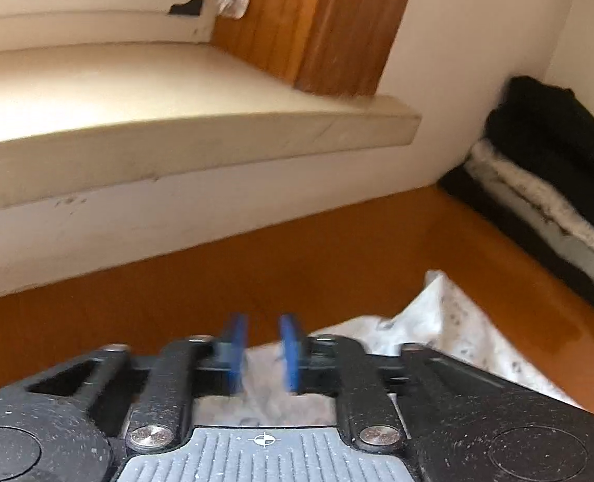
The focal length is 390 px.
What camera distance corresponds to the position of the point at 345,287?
28.1 centimetres

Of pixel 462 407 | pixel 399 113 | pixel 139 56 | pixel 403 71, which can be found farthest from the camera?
pixel 403 71

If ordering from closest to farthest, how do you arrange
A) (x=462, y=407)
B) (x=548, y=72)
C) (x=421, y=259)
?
(x=462, y=407), (x=421, y=259), (x=548, y=72)

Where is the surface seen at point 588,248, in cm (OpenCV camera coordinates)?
(37.9, 1.4, 41.1)

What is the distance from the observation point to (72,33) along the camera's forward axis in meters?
0.198

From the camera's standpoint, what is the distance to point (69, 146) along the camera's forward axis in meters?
0.124

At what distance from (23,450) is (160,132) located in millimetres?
129

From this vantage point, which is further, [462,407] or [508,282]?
[508,282]

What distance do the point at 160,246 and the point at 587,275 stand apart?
0.475m

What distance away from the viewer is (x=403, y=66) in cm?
29.6

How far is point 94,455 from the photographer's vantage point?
0.051 m

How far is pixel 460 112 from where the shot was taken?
1.400 ft

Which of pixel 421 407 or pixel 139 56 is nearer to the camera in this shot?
pixel 421 407

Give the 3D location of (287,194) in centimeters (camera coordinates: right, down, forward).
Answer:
(-0.7, -3.5, 30.1)

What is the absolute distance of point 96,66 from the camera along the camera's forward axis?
17.9 cm

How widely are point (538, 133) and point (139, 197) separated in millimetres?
506

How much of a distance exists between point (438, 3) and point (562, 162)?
299 mm

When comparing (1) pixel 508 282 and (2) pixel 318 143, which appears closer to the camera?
(2) pixel 318 143

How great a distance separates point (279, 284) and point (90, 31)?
212mm

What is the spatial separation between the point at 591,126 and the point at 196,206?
526 mm

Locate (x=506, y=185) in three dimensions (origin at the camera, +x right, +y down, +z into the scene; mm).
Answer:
(285, -73, 480)

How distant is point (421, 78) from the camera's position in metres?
0.326

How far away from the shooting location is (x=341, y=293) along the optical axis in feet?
0.901
